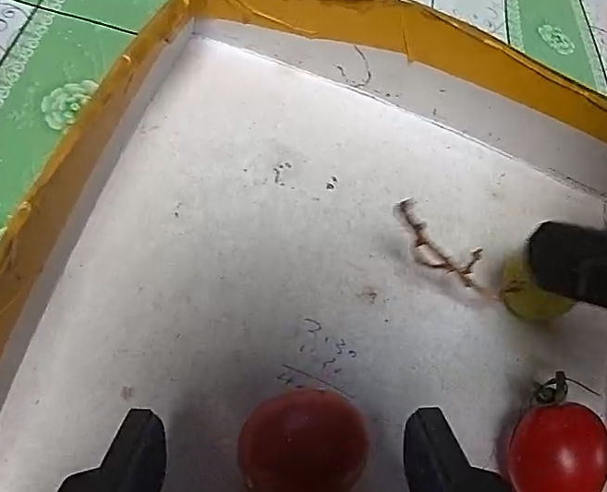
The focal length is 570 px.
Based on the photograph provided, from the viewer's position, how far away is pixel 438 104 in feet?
0.661

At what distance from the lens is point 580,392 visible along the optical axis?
172 mm

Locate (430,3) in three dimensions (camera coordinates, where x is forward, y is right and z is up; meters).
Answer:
(0.247, 0.060, 0.115)

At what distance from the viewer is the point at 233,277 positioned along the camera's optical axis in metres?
0.163

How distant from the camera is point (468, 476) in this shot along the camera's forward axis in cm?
8.7

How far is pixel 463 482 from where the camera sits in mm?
85

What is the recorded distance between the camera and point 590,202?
21.3 centimetres

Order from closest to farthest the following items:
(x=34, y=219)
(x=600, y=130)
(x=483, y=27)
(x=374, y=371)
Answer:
1. (x=34, y=219)
2. (x=374, y=371)
3. (x=600, y=130)
4. (x=483, y=27)

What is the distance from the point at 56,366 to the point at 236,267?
0.192 feet

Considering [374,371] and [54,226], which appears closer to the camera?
[54,226]

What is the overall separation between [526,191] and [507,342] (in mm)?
64

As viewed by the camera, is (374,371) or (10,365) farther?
(374,371)

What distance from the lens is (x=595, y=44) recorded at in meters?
0.280

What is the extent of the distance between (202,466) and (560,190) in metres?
0.168

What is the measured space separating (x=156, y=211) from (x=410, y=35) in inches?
3.97

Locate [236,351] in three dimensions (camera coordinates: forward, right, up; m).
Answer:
(0.153, -0.018, -0.029)

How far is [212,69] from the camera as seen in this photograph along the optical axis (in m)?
0.195

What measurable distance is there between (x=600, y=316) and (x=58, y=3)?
9.11 inches

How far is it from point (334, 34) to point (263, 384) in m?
0.119

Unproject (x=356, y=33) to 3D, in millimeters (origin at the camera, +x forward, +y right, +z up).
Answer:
(185, 18, 73)

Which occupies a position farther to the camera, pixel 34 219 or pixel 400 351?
pixel 400 351

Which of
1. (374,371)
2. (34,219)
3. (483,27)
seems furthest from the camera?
(483,27)

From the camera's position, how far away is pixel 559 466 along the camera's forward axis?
0.132m
